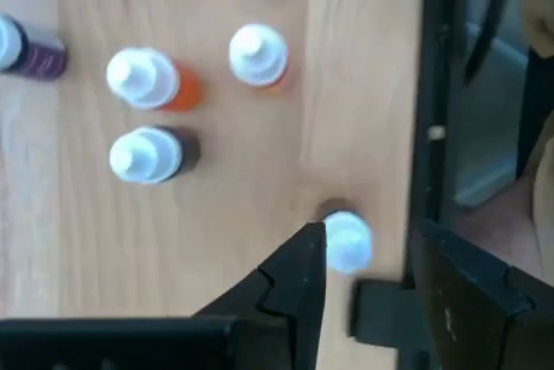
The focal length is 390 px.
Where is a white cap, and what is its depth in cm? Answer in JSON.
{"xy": [257, 44], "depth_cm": 10.5}
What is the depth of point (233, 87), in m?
0.145
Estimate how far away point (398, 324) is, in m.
0.147
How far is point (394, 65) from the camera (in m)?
0.149
